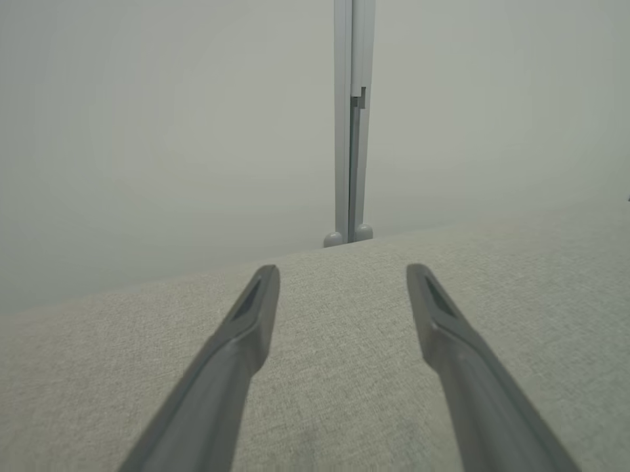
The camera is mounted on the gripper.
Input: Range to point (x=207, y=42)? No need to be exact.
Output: Close to 49cm.
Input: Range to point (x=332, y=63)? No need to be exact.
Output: Close to 55cm.
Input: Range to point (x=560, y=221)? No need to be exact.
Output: Close to 37cm.
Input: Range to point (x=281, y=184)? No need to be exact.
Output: Close to 60cm.
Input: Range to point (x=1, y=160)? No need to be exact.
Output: Close to 47cm.
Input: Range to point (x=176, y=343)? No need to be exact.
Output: Close to 22cm.
